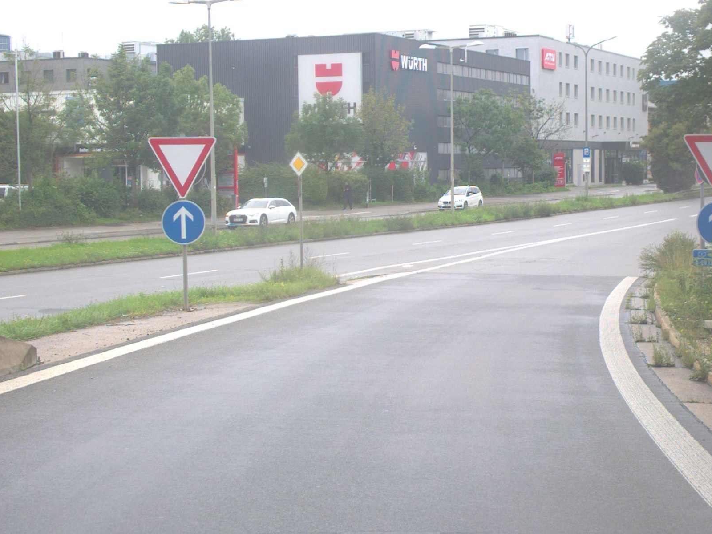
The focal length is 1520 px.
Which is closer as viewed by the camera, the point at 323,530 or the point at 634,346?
the point at 323,530

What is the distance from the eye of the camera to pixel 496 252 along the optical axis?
1891 inches

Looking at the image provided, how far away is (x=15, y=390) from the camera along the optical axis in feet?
45.4

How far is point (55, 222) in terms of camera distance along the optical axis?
2764 inches

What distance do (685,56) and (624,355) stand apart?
878cm

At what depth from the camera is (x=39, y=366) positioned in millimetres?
15733

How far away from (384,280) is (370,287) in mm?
2277

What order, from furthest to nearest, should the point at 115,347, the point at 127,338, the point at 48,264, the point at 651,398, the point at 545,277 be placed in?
1. the point at 48,264
2. the point at 545,277
3. the point at 127,338
4. the point at 115,347
5. the point at 651,398

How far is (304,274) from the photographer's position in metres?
33.4

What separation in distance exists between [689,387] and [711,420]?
2.61 metres

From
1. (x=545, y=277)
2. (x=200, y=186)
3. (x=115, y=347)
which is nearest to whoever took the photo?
(x=115, y=347)

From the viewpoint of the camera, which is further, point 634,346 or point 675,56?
point 675,56

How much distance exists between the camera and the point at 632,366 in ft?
56.8

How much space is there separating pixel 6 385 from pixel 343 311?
11566mm

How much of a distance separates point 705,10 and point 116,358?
1361 centimetres

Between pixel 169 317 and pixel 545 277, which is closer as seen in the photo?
pixel 169 317

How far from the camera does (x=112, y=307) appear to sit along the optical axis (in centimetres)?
2573

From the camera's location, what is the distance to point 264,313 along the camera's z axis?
24844 mm

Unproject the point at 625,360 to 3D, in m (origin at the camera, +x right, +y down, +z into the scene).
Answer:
(3.18, 1.10, 18.02)

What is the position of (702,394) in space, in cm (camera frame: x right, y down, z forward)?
(335, 122, 1468)

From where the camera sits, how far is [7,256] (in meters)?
41.1

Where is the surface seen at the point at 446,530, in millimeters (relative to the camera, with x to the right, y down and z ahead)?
(473, 1368, 7959)

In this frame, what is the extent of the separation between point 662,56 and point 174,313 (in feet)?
30.4
